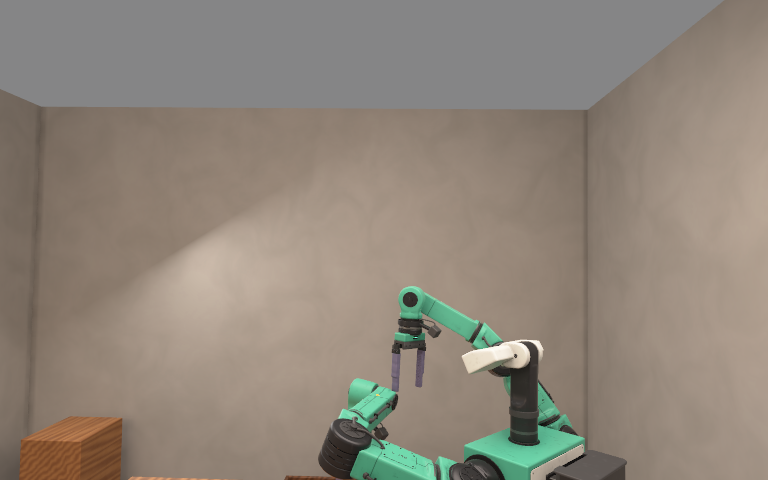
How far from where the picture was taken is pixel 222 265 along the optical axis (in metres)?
3.861

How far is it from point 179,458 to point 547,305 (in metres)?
3.000

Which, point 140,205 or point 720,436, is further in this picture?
point 140,205

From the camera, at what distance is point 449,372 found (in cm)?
377.5

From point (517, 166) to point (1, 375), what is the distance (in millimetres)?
4041

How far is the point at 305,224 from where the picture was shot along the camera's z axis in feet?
12.643

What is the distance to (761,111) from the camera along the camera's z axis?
197.2 centimetres

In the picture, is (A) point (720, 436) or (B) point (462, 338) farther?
(B) point (462, 338)

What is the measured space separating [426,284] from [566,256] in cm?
106.8

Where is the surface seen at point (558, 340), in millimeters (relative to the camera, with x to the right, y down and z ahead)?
(1299, 748, 3759)

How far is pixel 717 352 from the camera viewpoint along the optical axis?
7.292ft

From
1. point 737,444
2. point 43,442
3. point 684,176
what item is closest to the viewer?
point 737,444

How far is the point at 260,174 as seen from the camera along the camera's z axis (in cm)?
388.0

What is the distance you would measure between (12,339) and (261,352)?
5.909 feet

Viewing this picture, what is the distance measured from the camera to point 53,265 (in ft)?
12.804

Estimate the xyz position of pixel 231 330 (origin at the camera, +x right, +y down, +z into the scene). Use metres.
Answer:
(-1.160, 0.688, 3.839)

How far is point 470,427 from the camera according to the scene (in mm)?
3754

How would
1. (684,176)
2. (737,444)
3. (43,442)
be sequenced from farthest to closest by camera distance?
(43,442)
(684,176)
(737,444)

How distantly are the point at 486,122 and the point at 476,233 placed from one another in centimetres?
84.9

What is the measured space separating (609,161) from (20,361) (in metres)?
4.494

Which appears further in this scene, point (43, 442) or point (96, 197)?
point (96, 197)

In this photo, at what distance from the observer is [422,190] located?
151.02 inches

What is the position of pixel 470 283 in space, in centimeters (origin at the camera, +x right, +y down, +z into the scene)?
(65.0, 32.7, 379.6)
